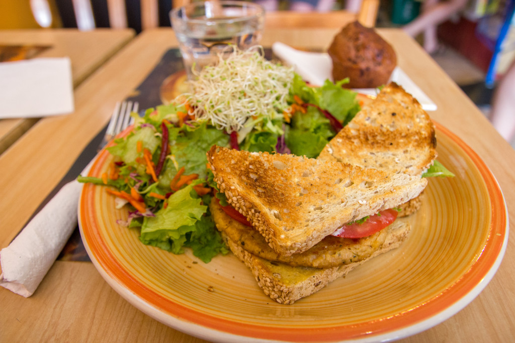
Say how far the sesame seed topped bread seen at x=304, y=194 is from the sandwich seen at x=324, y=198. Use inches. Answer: Straight line: 0.4 in.
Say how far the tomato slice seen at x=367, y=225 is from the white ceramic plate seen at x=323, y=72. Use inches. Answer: Straight line: 8.8 in.
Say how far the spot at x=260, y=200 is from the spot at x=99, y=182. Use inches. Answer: Straight line: 3.7 in.
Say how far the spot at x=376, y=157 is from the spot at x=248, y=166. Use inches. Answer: Straight line: 3.1 in.
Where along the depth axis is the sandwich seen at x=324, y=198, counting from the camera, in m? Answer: Looks like 0.194 m.
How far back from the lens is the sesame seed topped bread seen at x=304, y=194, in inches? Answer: About 7.7 in from the camera.
